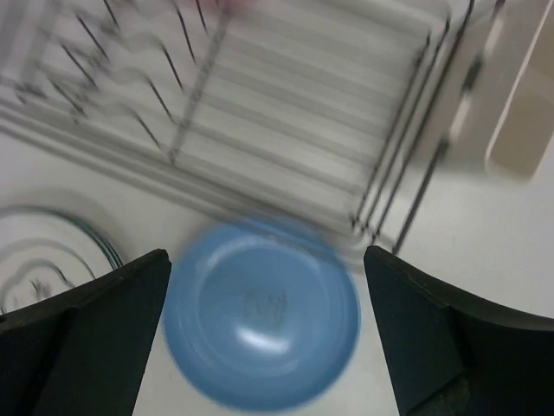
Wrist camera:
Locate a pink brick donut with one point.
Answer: Can't see any pink brick donut
Where in the image can you see the blue plate?
Answer: column 260, row 325
